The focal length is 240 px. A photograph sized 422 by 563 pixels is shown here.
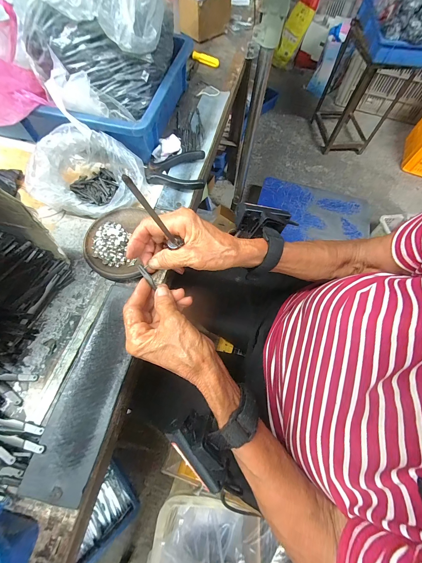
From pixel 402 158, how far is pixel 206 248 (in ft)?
5.408

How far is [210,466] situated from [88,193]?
392 millimetres

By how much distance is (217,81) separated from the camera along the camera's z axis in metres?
0.531

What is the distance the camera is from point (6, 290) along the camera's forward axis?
28.1 centimetres

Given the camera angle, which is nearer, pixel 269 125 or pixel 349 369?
pixel 349 369

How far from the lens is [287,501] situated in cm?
20.4

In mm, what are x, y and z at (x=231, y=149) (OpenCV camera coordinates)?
(100, -642, 1139)

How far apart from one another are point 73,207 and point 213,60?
1.607 feet

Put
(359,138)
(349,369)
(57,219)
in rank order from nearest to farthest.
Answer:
1. (349,369)
2. (57,219)
3. (359,138)

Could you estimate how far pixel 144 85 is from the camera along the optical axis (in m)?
0.378

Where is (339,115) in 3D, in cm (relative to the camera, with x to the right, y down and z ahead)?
(79.0, -102.6, 144.6)

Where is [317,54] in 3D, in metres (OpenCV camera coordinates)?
(0.787, -1.683, 1.737)

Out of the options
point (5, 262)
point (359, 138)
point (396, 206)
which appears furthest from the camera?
point (359, 138)

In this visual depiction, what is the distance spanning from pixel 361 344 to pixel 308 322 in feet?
0.212

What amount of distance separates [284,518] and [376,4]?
167.7 centimetres

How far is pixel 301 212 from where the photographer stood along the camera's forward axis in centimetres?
105.2

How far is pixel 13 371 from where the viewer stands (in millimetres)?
269

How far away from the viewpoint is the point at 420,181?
4.257 feet

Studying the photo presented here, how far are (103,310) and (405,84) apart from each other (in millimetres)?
1951

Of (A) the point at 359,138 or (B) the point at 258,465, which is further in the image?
(A) the point at 359,138

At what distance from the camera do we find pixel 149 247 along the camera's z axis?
25.9 centimetres

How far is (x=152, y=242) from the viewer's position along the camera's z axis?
0.260 meters

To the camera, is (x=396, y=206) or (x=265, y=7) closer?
(x=265, y=7)
